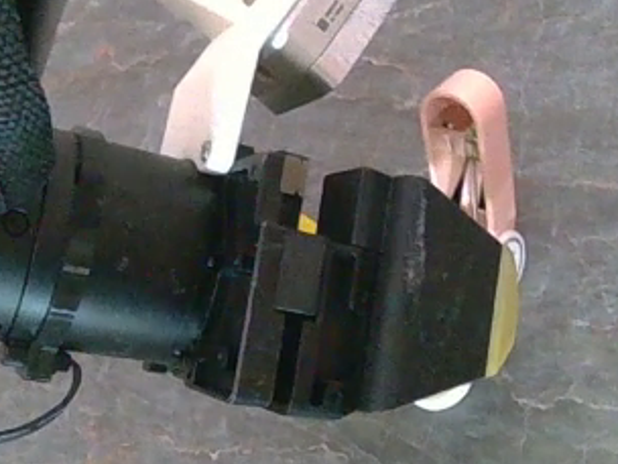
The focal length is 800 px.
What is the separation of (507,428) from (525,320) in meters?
0.04

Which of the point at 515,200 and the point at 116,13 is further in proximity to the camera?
the point at 116,13

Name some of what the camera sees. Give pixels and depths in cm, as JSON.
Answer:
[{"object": "stapler", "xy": [466, 149], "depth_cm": 25.4}]

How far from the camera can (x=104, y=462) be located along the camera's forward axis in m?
0.34

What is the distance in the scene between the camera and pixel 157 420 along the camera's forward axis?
0.33 meters

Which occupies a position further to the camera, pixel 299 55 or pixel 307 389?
pixel 299 55

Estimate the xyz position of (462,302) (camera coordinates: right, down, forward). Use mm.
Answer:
(40, 18, 207)

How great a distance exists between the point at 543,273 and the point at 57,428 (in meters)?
0.23

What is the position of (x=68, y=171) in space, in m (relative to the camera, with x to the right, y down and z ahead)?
(-0.057, -0.014, 0.187)

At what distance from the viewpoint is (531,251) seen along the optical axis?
0.28 meters

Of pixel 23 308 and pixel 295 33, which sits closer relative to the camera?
pixel 23 308

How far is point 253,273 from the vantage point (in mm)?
181

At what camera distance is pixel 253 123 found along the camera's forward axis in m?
0.39

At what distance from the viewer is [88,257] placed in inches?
7.27

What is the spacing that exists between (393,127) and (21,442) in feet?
0.74

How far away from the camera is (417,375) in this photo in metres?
0.20

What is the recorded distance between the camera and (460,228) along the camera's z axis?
0.679ft

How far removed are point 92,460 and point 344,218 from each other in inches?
7.97
